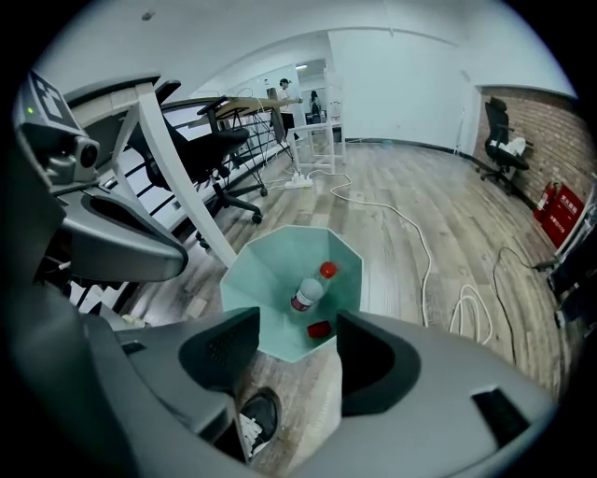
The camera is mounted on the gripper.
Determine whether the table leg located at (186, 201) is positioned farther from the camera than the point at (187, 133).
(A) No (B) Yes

A

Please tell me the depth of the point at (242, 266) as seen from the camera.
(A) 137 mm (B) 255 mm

B

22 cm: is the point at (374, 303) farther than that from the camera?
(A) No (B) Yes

B

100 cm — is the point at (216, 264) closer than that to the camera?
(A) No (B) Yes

B

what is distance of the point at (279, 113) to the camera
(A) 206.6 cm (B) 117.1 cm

A

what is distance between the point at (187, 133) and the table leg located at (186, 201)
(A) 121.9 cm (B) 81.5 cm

A

